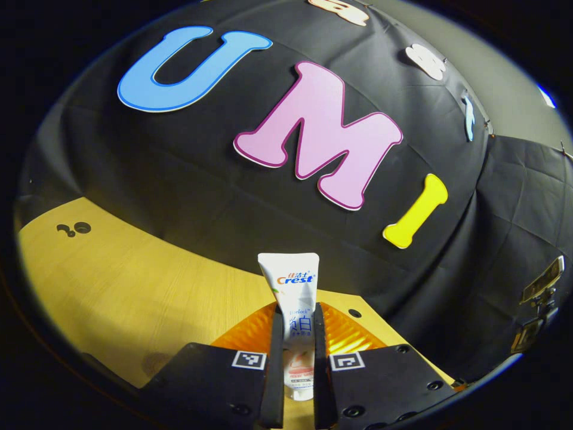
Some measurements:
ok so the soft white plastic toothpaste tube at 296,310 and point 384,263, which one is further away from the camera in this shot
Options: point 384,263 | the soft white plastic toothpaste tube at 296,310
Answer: point 384,263
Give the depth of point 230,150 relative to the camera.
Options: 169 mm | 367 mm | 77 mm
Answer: 367 mm
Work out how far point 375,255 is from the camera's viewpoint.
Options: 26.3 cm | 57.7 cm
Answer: 57.7 cm
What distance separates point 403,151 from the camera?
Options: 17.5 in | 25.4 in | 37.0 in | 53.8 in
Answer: 17.5 in
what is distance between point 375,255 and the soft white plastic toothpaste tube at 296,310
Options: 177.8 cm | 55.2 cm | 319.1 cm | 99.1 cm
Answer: 55.2 cm
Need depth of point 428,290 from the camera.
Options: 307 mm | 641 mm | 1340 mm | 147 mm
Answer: 641 mm
